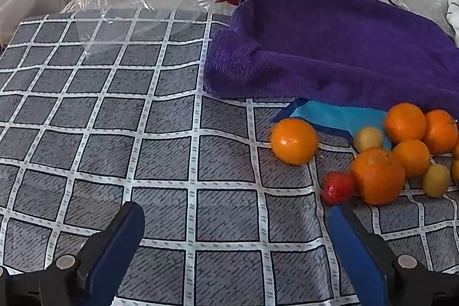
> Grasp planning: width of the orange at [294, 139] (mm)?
That'd be about 32 millimetres.
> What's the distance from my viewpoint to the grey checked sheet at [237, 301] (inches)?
Close to 4.9 inches.
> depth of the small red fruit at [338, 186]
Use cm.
Somewhere near 16.3 centimetres.
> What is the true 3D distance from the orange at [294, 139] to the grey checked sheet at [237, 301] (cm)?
approx 10.5 centimetres
